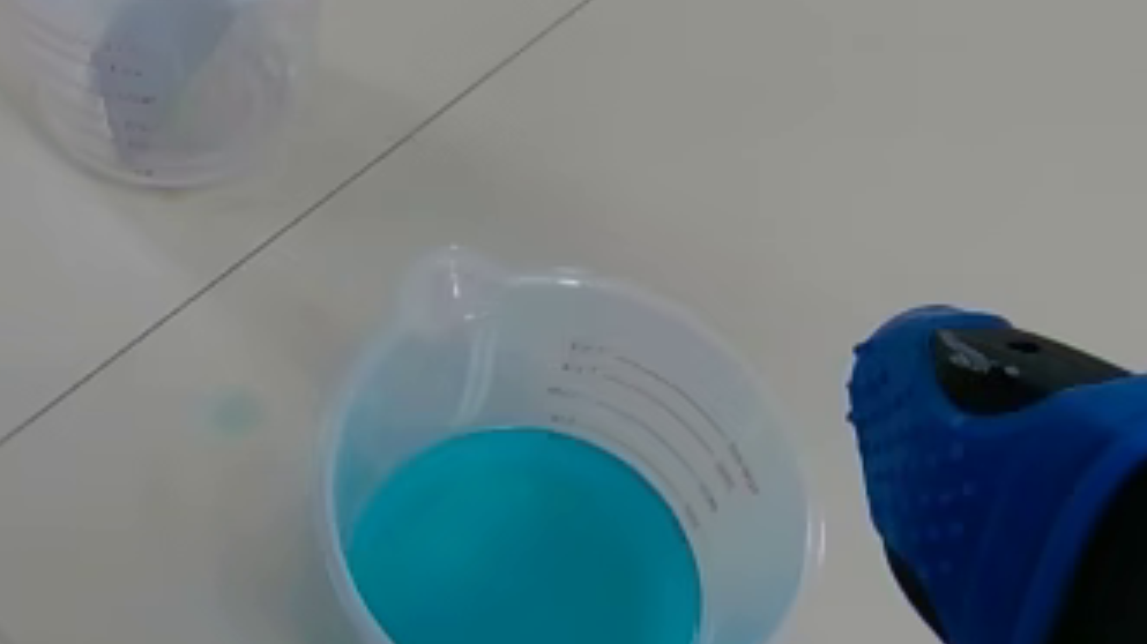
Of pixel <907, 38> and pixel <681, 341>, pixel <681, 341> is higher.
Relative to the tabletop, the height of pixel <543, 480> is 1.4 in.
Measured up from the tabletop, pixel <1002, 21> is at 0.0 in.
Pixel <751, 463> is 3.0 in above the tabletop.
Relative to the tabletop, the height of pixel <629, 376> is 2.9 in.
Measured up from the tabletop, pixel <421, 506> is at 1.2 in.
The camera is 12.9 in above the tabletop.
